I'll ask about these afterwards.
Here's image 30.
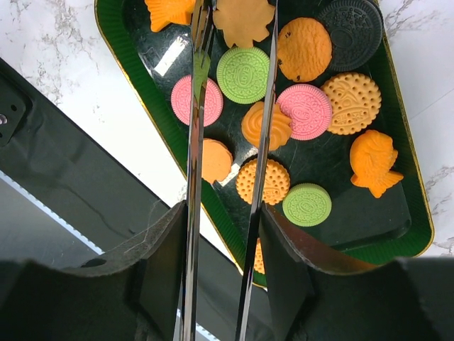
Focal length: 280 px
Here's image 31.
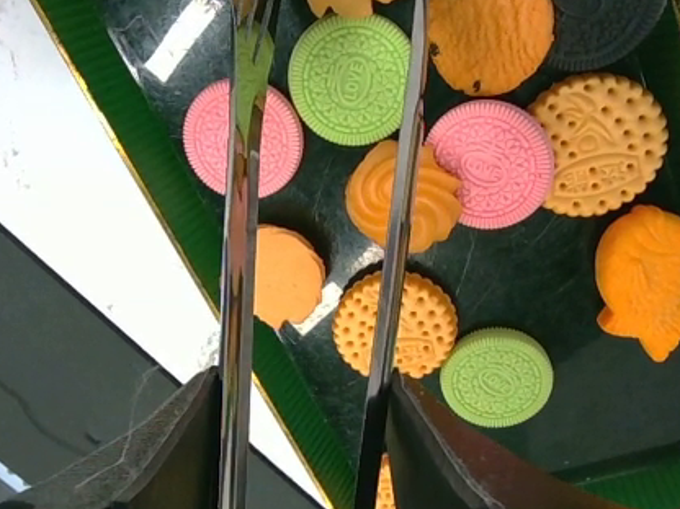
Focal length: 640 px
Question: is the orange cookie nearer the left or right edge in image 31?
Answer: right

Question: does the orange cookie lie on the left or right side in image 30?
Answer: right

